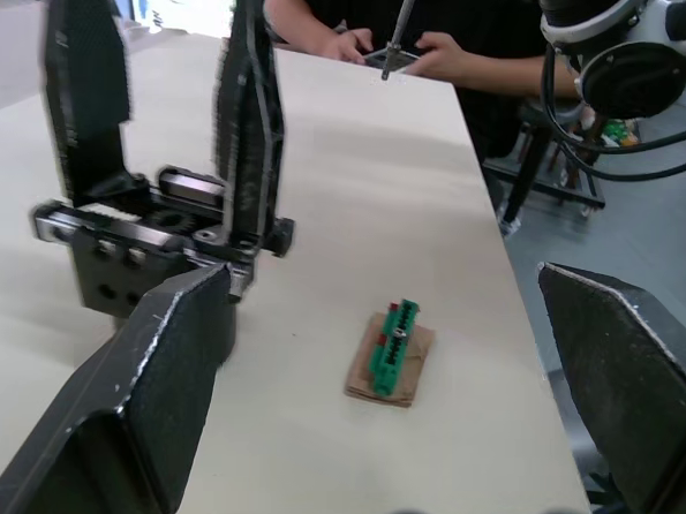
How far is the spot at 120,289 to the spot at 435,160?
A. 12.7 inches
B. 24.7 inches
A. 12.7 inches
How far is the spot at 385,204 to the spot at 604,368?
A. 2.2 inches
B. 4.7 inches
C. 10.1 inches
C. 10.1 inches
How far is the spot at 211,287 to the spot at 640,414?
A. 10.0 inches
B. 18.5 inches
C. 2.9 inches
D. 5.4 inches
C. 2.9 inches
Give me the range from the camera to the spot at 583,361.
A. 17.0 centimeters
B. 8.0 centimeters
B. 8.0 centimeters
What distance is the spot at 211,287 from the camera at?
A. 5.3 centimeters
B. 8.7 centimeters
B. 8.7 centimeters
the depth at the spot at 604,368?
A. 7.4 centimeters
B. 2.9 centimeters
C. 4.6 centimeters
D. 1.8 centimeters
A. 7.4 centimeters
